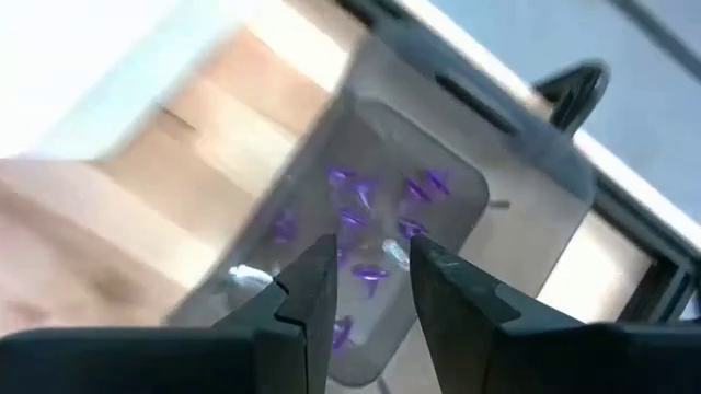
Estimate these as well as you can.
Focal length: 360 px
### What's the distance from the claw tips to the small purple trinket at (x=344, y=323)? A rough figure will do. Reply in plain English.
The gap is 145 millimetres.

